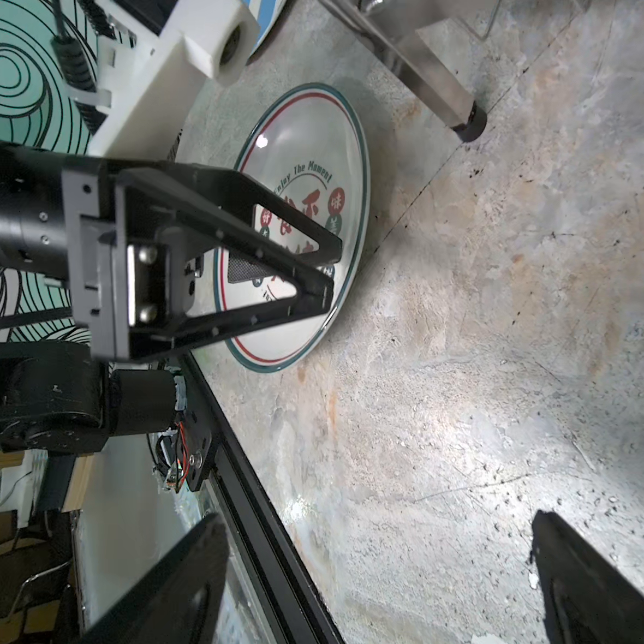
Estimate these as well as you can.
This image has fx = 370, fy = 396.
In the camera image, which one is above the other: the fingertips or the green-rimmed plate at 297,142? the green-rimmed plate at 297,142
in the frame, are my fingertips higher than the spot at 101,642 yes
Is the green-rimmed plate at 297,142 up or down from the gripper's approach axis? up
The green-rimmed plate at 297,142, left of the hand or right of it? left
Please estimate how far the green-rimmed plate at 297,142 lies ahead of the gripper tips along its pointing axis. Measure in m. 0.260
